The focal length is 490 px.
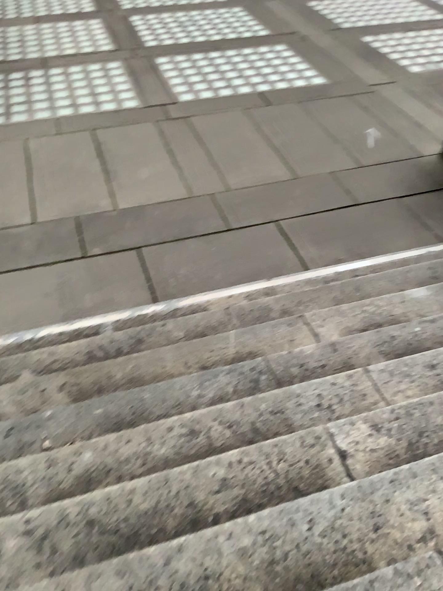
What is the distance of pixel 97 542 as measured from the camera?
68.0 inches

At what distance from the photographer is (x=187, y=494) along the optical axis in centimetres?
185

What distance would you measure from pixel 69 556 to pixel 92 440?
540mm

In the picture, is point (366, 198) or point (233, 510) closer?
point (233, 510)

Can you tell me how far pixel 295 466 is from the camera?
6.35 ft

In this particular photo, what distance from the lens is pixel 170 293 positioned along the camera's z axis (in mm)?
3861

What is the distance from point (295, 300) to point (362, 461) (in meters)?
1.61

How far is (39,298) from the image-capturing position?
3.82m

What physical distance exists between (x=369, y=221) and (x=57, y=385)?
3227 millimetres

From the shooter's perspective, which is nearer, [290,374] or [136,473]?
[136,473]

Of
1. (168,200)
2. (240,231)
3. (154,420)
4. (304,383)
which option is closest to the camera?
(154,420)

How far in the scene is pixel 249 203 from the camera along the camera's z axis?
4.88m

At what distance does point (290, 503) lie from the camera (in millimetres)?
1718

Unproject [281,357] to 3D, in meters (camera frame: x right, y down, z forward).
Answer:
(0.35, 0.39, 2.78)

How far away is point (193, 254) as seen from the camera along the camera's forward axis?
4.24 metres

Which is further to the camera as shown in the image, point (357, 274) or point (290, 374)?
point (357, 274)

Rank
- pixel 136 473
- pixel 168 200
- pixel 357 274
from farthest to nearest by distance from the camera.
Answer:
pixel 168 200 → pixel 357 274 → pixel 136 473

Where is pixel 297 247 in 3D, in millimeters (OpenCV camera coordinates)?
(683, -374, 4328)

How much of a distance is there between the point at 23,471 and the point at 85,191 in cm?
333

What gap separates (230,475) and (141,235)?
2.89 meters

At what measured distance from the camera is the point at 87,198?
15.7 ft

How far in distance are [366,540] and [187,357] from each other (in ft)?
4.97

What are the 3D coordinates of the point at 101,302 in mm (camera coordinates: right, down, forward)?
(-925, 102, 3795)
